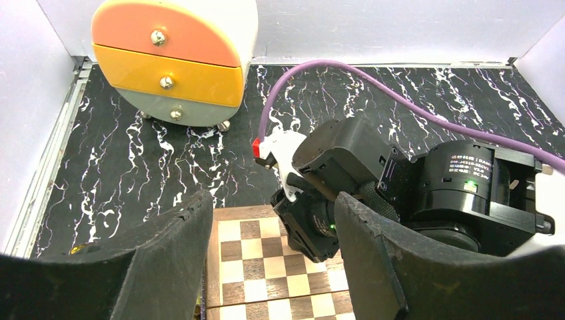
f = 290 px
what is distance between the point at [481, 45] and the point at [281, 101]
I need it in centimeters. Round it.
~58 cm
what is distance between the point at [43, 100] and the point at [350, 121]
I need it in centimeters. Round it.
~61 cm
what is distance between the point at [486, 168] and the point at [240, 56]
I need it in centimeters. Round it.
~34 cm
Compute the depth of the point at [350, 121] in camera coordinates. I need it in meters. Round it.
~0.23 m
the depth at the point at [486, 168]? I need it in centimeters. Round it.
~20 cm
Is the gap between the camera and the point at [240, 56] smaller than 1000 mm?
yes
